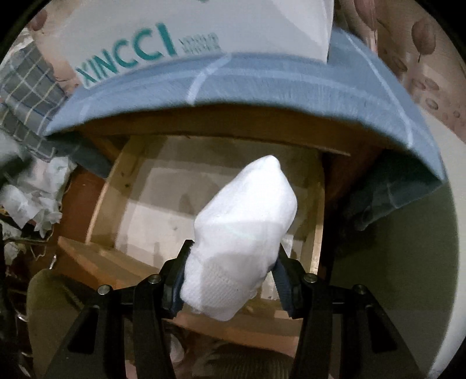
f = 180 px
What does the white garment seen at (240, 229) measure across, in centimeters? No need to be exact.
5
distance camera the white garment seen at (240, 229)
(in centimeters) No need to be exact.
9
